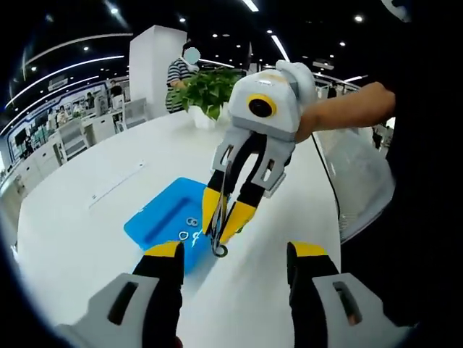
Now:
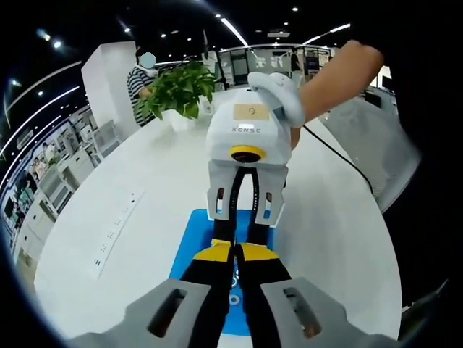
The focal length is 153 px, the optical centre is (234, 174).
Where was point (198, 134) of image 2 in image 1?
[214, 134]
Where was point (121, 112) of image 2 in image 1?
[155, 94]
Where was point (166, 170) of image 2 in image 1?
[176, 152]
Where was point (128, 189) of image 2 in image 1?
[139, 157]
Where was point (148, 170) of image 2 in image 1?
[162, 148]
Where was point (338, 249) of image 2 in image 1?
[279, 250]
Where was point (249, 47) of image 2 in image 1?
hidden
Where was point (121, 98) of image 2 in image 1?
[159, 82]
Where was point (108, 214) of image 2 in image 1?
[116, 169]
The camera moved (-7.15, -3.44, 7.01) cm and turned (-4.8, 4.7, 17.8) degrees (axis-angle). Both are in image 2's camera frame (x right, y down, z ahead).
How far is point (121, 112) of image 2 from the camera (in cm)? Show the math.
Match in image 1: (155, 94)
Lens distortion: too large to triangulate
Estimated depth ≈ 212.2 cm
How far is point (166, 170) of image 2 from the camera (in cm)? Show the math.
Match in image 1: (176, 152)
Lens distortion: too large to triangulate
Estimated depth ≈ 43.8 cm
